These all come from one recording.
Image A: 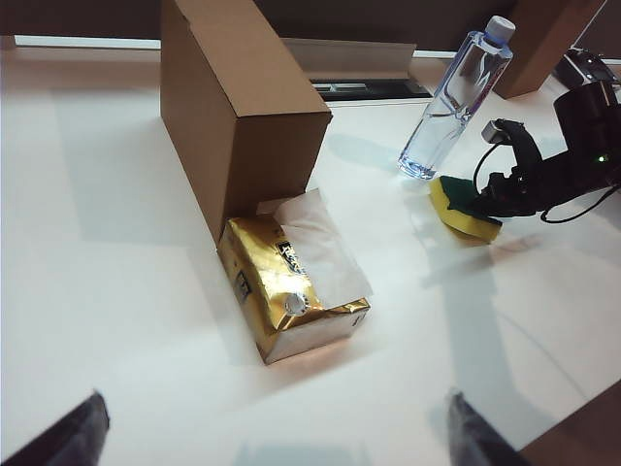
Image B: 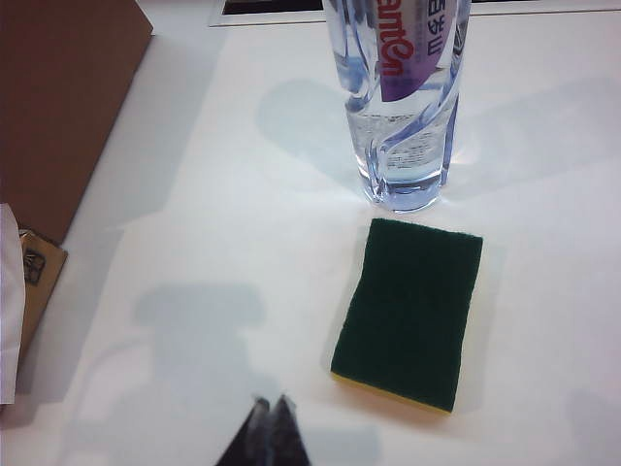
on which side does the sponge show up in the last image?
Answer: right
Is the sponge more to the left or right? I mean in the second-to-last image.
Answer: right
